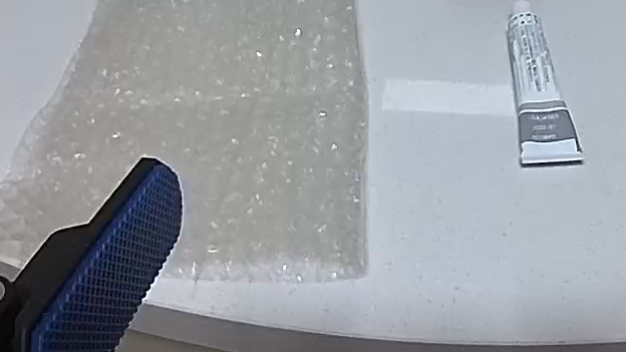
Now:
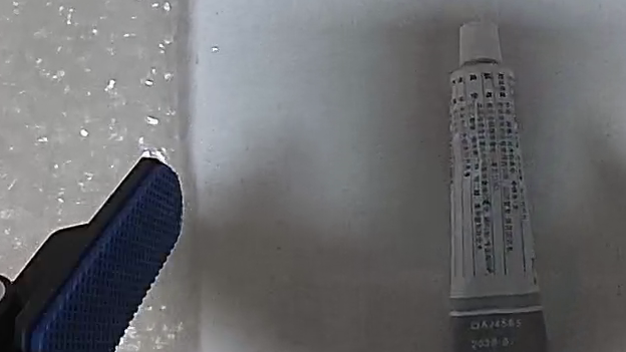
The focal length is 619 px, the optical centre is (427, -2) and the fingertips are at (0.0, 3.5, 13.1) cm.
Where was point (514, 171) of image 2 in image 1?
[546, 55]
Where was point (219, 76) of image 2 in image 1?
[373, 36]
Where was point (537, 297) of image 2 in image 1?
[564, 104]
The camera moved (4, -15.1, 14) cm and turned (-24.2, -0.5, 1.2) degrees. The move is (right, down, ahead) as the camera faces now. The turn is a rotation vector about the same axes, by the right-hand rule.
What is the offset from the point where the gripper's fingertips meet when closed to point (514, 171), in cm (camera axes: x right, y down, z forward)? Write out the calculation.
Same point in image 1: (546, 55)
Lens distortion: small
With the camera's turn undone = (546, 55) rotated by (24.2, 0.5, -1.2) degrees = (557, -217)
Disparity in y = -217 - 171 = -388 px
Pixels from centre = -217 - (-2) = -215 px
Depth = (focal length * move down - pixels from centre * move ahead) / disparity = (619 * (-15.1) - (-215) * 14) / (-388) = (-9346.9 - (-3010)) / (-388) = -6336.9 / (-388) = 16.3 cm
Right of the camera ~ 2.4 cm
Down from the camera ~ 4.7 cm
From the fingertips = (right, down, depth) - fingertips = (2.4, 4.7, 16.3) - (0.0, 3.5, 13.1) = (2.4, 1.2, 3.2) cm
Between the fingers? no
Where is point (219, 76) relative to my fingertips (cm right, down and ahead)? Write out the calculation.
Same point in image 1: (373, 36)
Lens distortion: small
With the camera's turn undone = (373, 36) rotated by (24.2, 0.5, -1.2) degrees = (373, -234)
Disparity in y = -234 - 76 = -310 px
Pixels from centre = -234 - (-2) = -232 px
Depth = (focal length * move down - pixels from centre * move ahead) / disparity = (619 * (-15.1) - (-232) * 14) / (-310) = (-9346.9 - (-3248)) / (-310) = -6098.9 / (-310) = 19.7 cm
Right of the camera ~ -6.9 cm
Down from the camera ~ 2.6 cm
From the fingertips = (right, down, depth) - fingertips = (-6.9, 2.6, 19.7) - (0.0, 3.5, 13.1) = (-6.9, -0.9, 6.6) cm
Between the fingers? no
